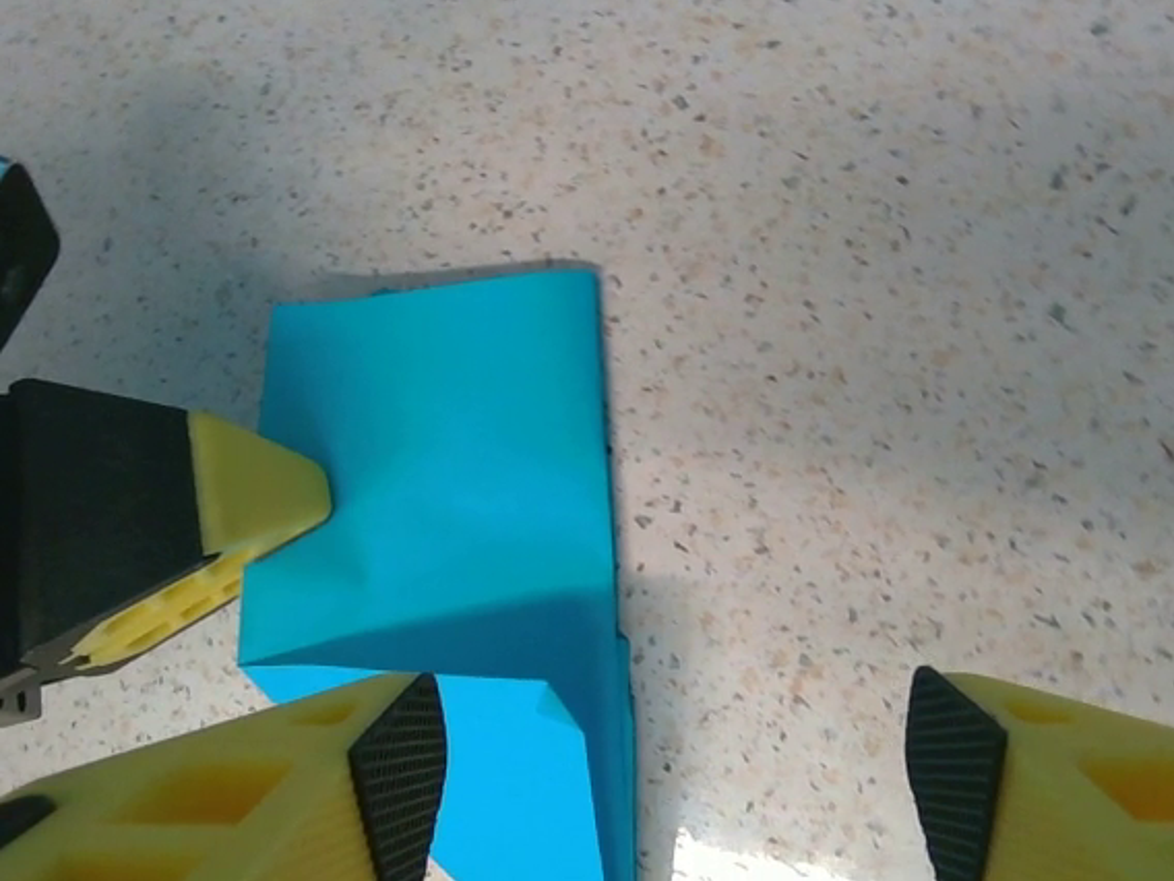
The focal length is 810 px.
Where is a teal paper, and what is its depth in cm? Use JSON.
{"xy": [447, 406], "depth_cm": 21.8}
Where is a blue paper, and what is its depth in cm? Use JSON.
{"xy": [517, 768], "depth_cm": 17.6}
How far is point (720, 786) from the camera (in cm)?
19.6
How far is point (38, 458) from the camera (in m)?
0.169
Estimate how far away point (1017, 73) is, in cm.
19.2
